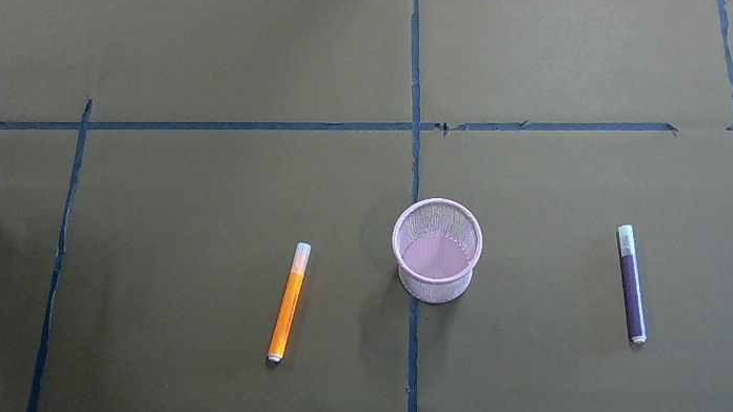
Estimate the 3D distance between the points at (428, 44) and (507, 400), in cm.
45.1
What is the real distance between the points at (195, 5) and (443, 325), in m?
0.53
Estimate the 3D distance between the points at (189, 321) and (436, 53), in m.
0.44
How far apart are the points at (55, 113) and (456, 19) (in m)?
0.51
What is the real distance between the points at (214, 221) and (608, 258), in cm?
45.6
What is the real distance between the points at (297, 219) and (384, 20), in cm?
28.9
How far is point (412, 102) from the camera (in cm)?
91.4
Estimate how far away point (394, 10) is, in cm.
96.1
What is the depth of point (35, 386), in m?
0.79
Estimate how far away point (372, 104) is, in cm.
91.0
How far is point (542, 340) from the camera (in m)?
0.81
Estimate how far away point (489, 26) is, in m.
0.95
